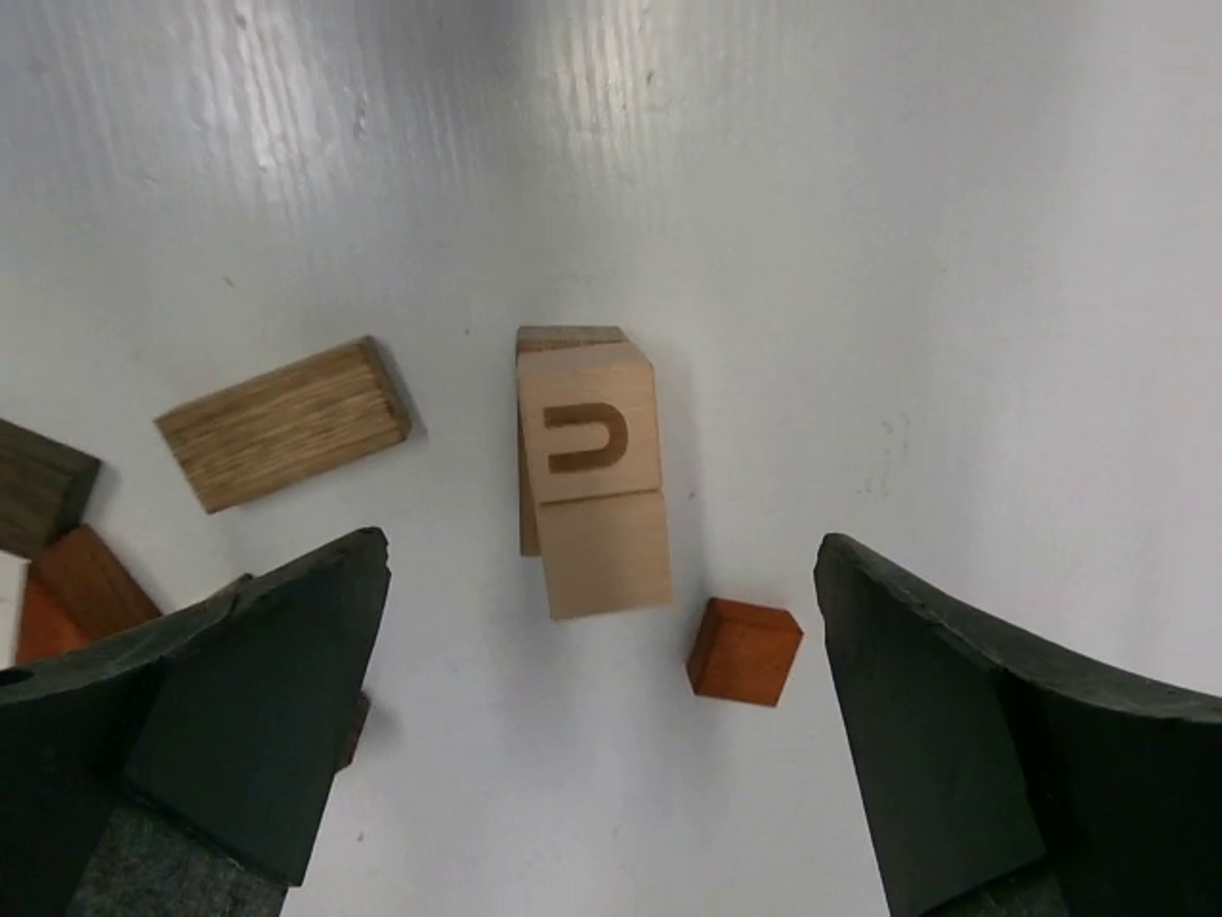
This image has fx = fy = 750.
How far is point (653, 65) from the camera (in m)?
0.198
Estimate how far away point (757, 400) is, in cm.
23.0
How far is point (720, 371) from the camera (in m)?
0.226
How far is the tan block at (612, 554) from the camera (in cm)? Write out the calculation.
Physical size ~ 2.8 cm
Opposite edges: (545, 563), (666, 548)
Size in pixels = sqrt((666 - 545)**2 + (563 - 548)**2) = 122 px
Depth = focal length * physical size / size in pixels = 750 * 2.8 / 122 = 17.2 cm
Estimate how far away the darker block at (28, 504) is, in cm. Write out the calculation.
Physical size ~ 3.2 cm
Opposite edges: (10, 553), (52, 440)
Size in pixels = sqrt((52 - 10)**2 + (553 - 440)**2) = 121 px
Depth = focal length * physical size / size in pixels = 750 * 3.2 / 121 = 19.8 cm
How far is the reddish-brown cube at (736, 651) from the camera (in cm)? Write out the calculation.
Physical size ~ 3.1 cm
Opposite edges: (695, 644), (791, 661)
Size in pixels = sqrt((791 - 695)**2 + (661 - 644)**2) = 97 px
Depth = focal length * physical size / size in pixels = 750 * 3.1 / 97 = 24.0 cm
